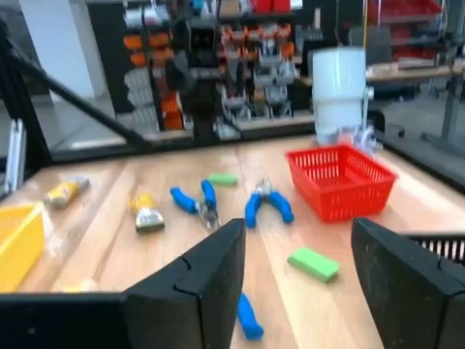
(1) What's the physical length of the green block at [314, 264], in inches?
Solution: ~2.2 inches
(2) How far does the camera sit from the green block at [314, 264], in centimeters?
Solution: ~33.4 centimeters
